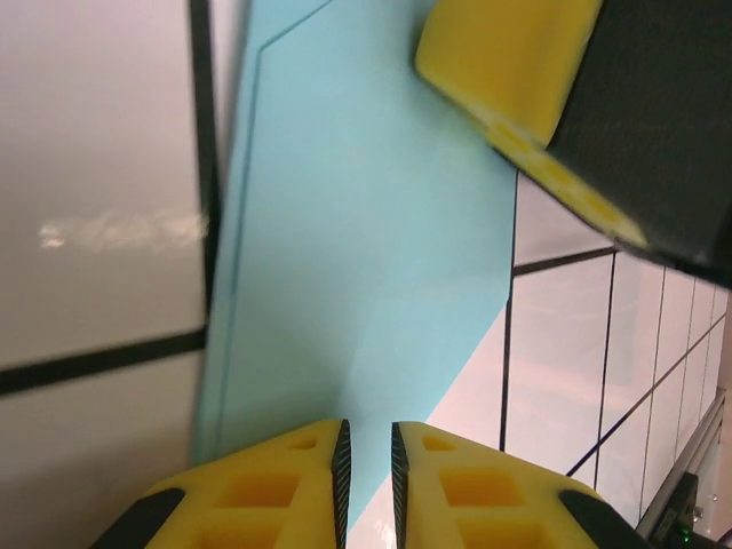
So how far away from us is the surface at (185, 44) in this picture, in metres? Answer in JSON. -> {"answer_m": 0.067}
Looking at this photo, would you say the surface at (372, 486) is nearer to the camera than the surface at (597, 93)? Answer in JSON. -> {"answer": false}
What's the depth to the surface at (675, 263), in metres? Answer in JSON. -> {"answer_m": 0.108}
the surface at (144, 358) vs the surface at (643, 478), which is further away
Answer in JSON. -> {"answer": "surface at (643, 478)"}
